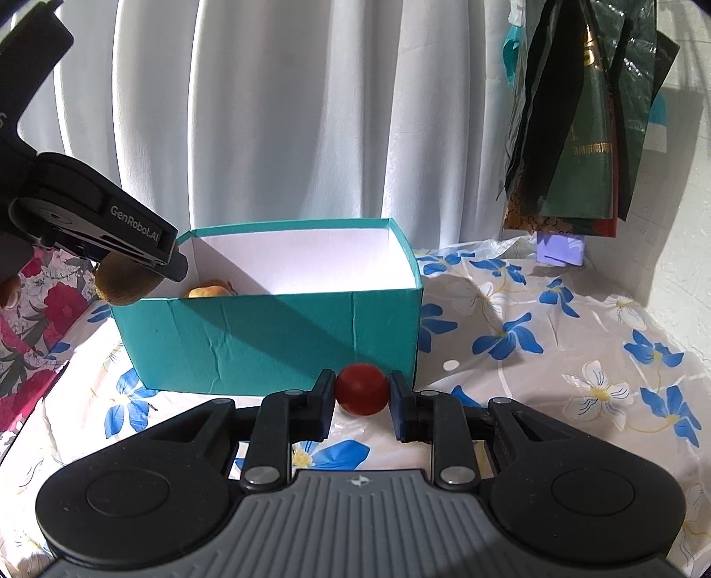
**Question:** What's the z-distance of the small red cherry tomato @ <360, 389> from the camera?
**Answer:** About 13.0 cm.

**Question:** Tell me the distance between the tablecloth @ <555, 347> and the small red cherry tomato @ <360, 389>.
**Answer:** ~31.9 cm

**Question:** Check which of the tablecloth @ <555, 347> and the spot at pixel <107, 255> is farther from the camera.
**Answer:** The more distant is the tablecloth @ <555, 347>.

**Question:** Say the depth of the spot at pixel <377, 459>.
**Answer:** 23.5 cm or so.

